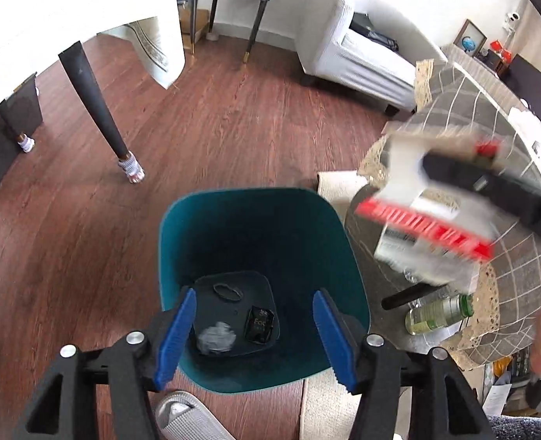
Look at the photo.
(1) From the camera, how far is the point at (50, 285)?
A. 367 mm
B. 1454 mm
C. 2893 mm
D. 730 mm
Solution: A.
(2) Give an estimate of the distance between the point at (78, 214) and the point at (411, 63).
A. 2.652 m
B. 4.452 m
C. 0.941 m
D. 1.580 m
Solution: D.
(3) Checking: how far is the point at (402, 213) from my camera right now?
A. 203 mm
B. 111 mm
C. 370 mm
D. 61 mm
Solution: B.
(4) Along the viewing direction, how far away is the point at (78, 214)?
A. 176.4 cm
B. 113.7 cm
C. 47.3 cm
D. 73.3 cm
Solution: C.
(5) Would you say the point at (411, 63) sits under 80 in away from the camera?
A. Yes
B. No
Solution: A.
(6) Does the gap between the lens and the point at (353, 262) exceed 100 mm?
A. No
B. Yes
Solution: B.
